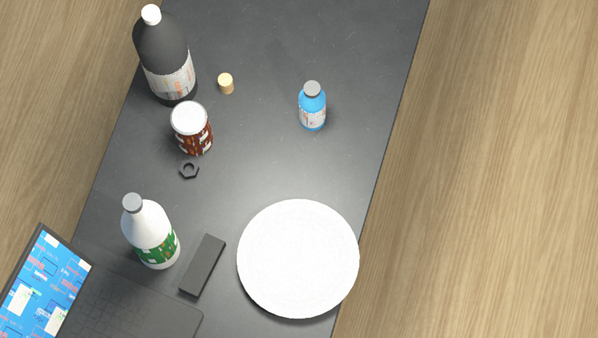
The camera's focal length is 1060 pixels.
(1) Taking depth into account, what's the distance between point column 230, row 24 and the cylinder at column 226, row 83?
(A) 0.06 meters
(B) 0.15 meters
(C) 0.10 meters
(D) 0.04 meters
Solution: B
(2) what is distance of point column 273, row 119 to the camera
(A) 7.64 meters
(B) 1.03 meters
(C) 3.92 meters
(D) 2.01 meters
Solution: D
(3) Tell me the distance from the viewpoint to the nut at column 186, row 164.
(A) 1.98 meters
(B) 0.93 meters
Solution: A
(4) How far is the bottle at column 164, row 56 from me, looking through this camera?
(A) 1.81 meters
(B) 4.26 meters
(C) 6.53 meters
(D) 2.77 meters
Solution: A
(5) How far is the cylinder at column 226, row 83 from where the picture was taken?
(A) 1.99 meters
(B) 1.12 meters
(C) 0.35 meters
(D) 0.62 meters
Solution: A
